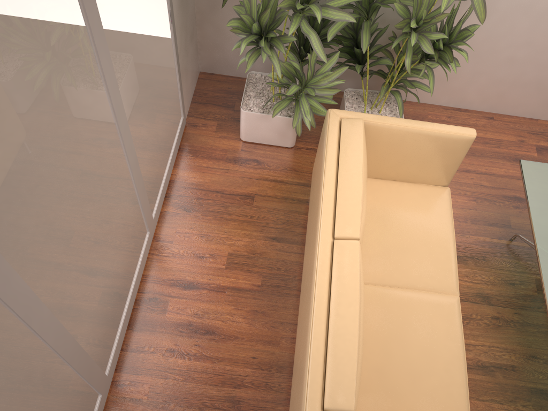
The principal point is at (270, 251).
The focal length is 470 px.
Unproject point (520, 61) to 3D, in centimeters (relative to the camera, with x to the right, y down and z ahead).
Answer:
(186, -141, 351)

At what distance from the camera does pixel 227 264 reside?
3.06 m

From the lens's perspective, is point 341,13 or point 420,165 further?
point 420,165

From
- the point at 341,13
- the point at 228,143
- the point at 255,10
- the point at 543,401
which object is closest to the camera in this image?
the point at 341,13

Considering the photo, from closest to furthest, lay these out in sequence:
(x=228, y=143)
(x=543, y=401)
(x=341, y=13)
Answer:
1. (x=341, y=13)
2. (x=543, y=401)
3. (x=228, y=143)

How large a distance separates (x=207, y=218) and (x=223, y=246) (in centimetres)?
25

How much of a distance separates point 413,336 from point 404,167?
1.06 metres

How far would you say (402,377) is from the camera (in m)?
2.35

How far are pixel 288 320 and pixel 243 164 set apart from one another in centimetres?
125

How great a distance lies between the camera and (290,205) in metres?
3.33

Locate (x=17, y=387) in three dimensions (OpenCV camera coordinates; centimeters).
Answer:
(-85, 46, 159)

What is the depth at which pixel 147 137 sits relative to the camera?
268cm

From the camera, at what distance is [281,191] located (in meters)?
3.38

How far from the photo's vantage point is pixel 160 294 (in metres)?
2.93

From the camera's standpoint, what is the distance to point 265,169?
3.47 metres

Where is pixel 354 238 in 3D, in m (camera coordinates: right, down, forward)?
(0.40, -0.06, 2.25)

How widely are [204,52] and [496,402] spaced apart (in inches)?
128

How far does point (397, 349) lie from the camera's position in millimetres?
2417

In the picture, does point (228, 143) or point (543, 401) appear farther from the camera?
point (228, 143)

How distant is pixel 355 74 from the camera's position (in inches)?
149

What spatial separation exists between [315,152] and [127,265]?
1704 mm

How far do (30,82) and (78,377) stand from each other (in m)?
1.31

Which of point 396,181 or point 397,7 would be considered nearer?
point 397,7
